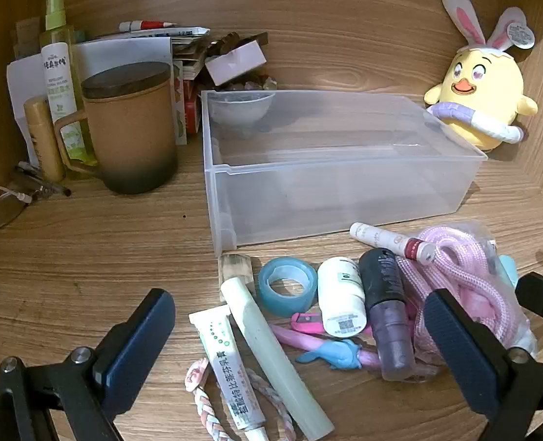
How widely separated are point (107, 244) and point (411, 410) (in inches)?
10.13

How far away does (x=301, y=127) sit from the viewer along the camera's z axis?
0.344 metres

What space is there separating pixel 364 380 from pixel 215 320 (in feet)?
0.314

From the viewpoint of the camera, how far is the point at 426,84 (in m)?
0.451

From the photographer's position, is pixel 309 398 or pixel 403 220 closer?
pixel 309 398

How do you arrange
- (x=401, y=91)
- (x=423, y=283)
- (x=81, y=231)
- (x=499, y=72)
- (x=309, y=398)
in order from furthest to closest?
1. (x=401, y=91)
2. (x=499, y=72)
3. (x=81, y=231)
4. (x=423, y=283)
5. (x=309, y=398)

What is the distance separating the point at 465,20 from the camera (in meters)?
0.335

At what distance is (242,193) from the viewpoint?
197 millimetres

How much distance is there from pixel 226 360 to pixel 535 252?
0.328 metres

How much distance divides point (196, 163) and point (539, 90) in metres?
0.536

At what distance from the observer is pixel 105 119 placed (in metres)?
0.221

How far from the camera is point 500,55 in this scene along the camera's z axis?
1.003ft

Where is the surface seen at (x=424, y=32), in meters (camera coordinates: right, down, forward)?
(0.251, -0.316, 0.384)

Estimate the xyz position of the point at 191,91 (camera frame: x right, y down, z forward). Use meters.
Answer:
(-0.102, -0.158, 0.340)

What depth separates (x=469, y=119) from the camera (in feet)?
1.101

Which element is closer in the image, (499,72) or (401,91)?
(499,72)

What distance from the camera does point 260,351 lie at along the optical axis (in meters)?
0.153

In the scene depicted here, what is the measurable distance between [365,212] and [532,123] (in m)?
0.393

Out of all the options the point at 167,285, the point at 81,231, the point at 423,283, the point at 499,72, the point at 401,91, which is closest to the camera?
the point at 423,283

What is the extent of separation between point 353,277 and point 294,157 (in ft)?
0.665

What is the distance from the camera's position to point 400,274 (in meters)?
0.187

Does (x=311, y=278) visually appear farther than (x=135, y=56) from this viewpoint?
No

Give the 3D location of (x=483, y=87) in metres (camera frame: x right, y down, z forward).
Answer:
(0.306, -0.194, 0.325)
